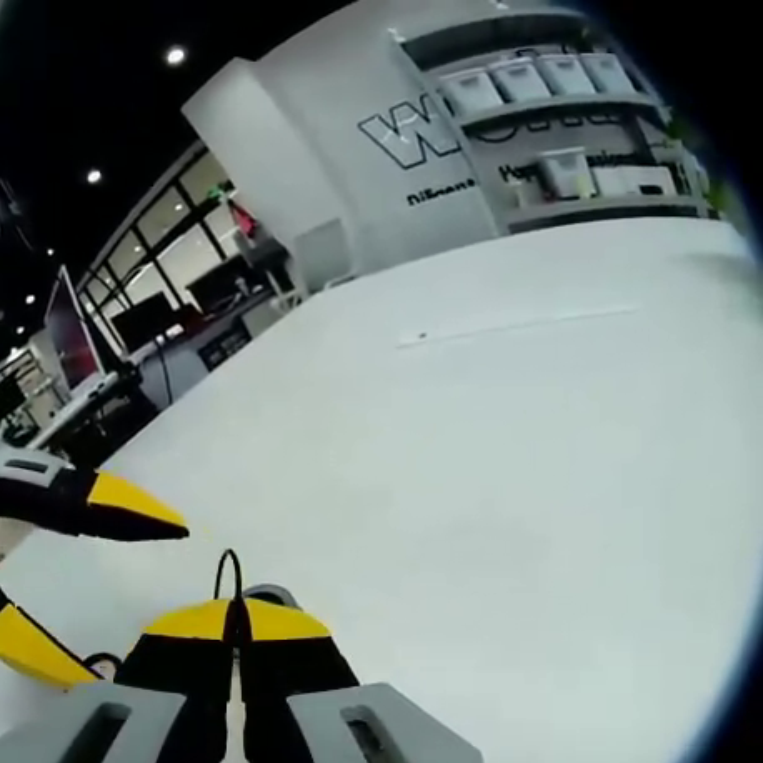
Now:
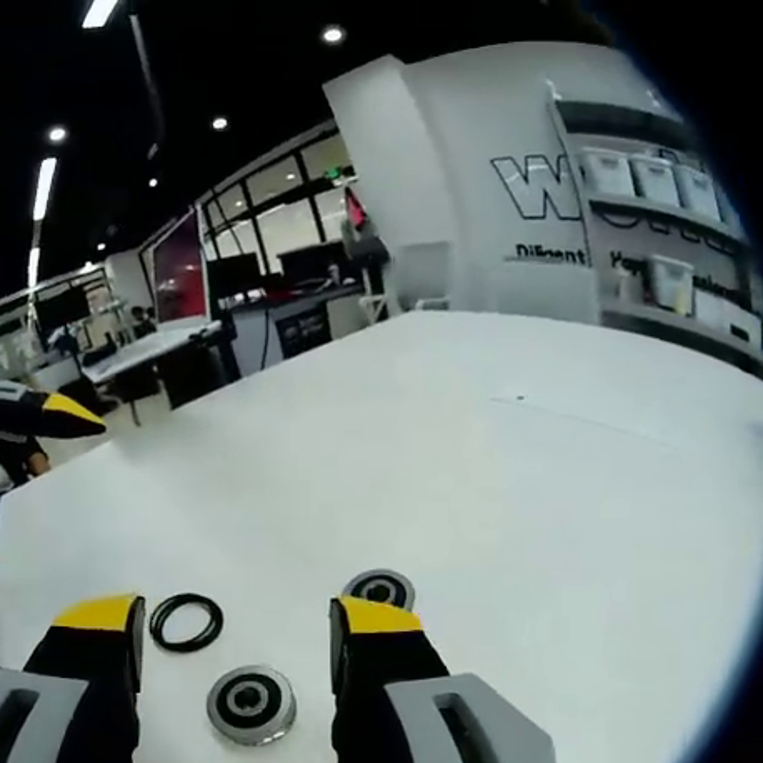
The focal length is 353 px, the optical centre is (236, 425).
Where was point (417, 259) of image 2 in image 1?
[314, 244]
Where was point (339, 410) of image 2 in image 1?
[239, 419]
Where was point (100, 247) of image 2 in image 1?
[20, 330]
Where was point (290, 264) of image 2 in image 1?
[199, 291]
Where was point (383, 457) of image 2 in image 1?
[282, 453]
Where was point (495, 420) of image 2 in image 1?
[402, 369]
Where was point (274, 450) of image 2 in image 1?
[177, 483]
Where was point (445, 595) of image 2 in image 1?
[361, 594]
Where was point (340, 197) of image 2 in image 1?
[227, 212]
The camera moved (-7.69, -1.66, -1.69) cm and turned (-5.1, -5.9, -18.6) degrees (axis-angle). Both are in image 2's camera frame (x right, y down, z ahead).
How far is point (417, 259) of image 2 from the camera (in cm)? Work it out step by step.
Match in image 1: (314, 244)
Lens distortion: too large to triangulate
Estimated depth ~ 181.4 cm
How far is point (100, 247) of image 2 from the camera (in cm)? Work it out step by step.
Match in image 1: (20, 330)
Lens distortion: too large to triangulate
Estimated depth ~ 446.0 cm
